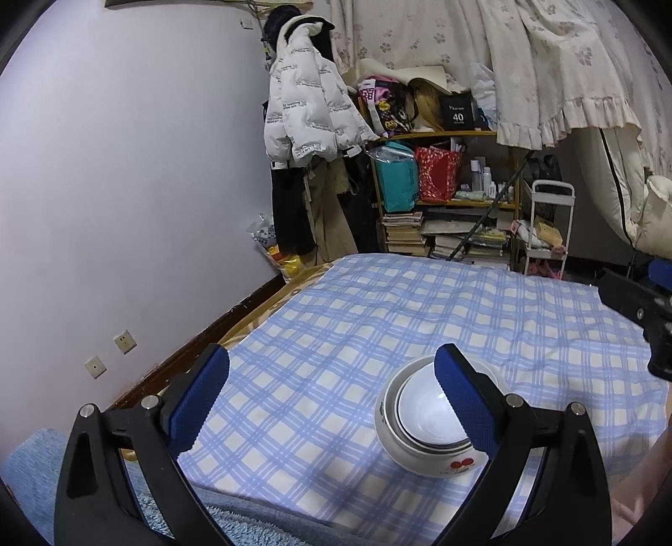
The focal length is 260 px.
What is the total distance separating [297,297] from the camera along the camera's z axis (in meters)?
0.638

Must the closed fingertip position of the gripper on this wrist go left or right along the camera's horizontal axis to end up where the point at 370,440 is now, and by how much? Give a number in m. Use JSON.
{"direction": "right", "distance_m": 0.049}

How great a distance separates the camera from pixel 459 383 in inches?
3.18

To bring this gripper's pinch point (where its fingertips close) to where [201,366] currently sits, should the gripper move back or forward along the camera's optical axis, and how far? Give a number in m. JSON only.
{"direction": "back", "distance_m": 0.049}

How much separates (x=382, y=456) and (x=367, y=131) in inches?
45.53

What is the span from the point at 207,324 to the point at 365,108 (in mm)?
1303

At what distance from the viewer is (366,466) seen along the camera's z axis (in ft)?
0.828

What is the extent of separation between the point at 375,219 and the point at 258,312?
842 millimetres

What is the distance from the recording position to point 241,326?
27.35 inches

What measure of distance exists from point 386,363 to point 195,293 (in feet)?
3.458

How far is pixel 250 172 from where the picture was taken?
1.283m

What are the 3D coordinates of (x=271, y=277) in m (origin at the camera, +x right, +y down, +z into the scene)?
(-0.363, 0.022, 1.508)

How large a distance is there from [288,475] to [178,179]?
1.195 m

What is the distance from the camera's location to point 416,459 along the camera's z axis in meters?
0.222

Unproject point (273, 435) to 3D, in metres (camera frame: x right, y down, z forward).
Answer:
(-0.084, 0.228, 0.307)

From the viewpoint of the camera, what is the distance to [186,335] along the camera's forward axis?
110.5cm

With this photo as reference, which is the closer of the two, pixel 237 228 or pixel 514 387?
pixel 514 387

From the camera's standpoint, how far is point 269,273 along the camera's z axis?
1489 mm

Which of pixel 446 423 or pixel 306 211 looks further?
pixel 306 211

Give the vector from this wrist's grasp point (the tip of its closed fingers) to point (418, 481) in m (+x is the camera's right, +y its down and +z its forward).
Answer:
(0.103, 0.212, 0.091)

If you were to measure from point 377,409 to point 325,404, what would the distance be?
0.085m

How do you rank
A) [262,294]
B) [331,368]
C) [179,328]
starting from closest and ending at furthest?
[331,368] → [179,328] → [262,294]

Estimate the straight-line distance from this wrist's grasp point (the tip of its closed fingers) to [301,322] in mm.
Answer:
420

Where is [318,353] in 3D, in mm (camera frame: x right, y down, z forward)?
(-25, 143, 449)

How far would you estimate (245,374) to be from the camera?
422 millimetres

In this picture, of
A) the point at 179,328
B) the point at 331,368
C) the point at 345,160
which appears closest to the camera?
the point at 331,368
